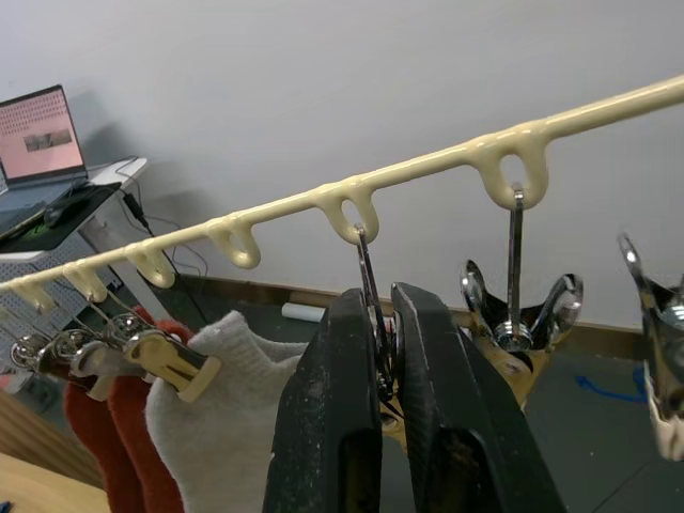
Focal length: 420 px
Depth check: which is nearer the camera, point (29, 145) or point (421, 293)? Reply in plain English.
Looks like point (421, 293).

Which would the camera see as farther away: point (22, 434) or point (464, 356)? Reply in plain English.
Point (22, 434).

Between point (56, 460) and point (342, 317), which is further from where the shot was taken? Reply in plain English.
Point (56, 460) is farther.

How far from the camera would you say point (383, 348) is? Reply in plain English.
3.5 inches, roughly.

